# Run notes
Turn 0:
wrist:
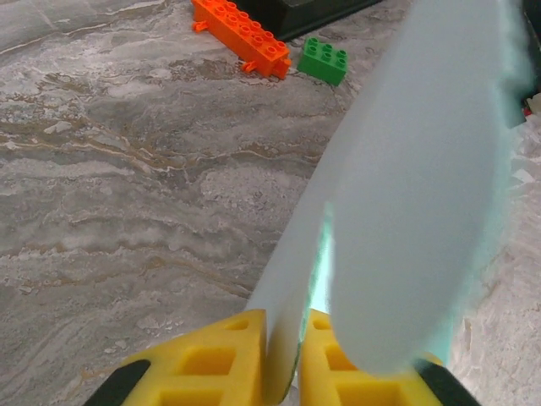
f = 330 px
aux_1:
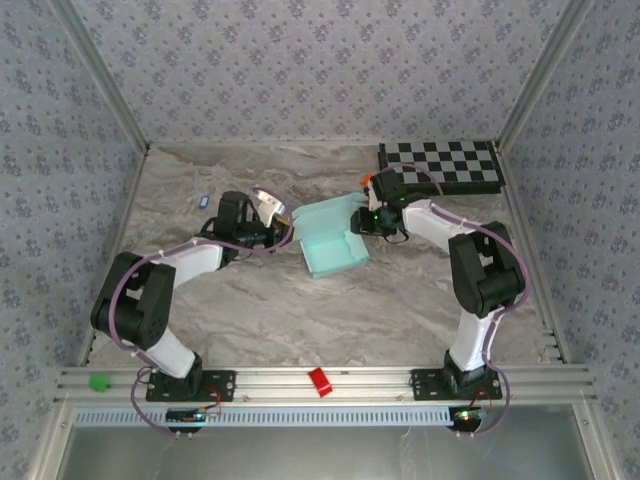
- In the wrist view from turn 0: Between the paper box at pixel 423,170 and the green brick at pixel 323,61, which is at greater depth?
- the green brick
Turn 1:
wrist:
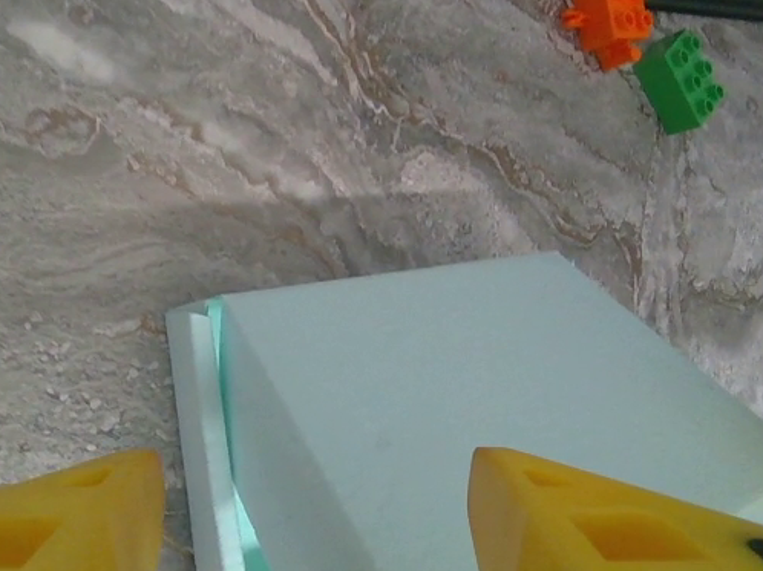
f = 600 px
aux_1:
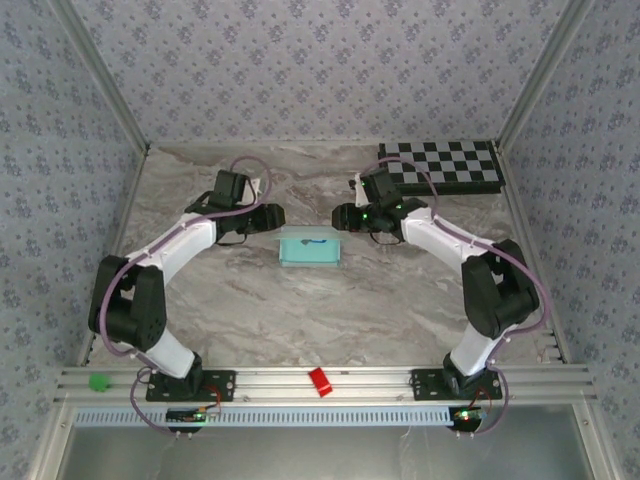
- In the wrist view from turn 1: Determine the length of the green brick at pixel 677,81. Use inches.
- approximately 2.2 in
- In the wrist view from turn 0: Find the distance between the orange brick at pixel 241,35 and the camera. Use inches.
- approximately 12.1 in
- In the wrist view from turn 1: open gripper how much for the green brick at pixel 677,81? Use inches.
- approximately 1.5 in
